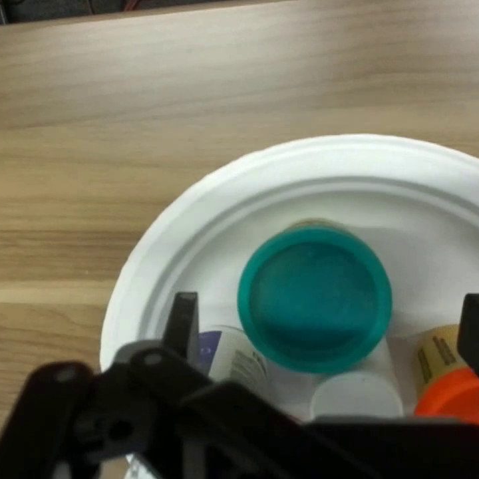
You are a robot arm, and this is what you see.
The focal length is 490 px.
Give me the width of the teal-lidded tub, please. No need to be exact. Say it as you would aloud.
five centimetres
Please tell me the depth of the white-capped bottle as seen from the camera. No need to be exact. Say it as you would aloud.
sixteen centimetres
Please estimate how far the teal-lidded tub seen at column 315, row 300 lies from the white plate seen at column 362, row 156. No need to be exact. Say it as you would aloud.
six centimetres
